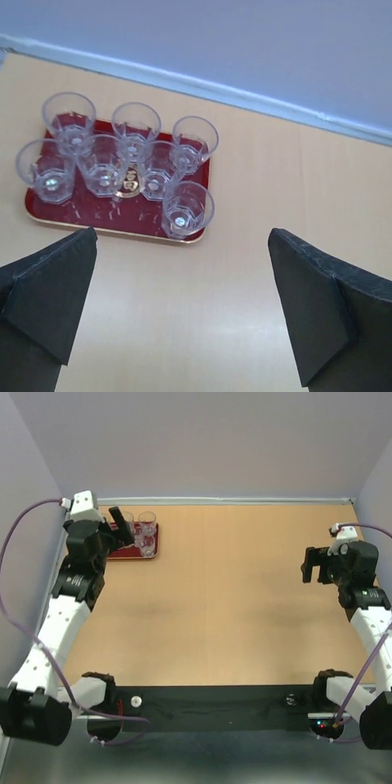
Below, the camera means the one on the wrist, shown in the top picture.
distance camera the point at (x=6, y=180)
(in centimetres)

Approximately 41.6 centimetres.

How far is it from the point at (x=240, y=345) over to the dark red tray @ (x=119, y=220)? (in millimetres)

Approximately 225 millimetres.

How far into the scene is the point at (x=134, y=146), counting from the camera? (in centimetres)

Approximately 46.0 centimetres.

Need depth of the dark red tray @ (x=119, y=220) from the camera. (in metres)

Approximately 0.428 metres.

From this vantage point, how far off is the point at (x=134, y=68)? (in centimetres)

Approximately 55.5 centimetres.

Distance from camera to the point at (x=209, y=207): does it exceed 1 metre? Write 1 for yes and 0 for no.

0

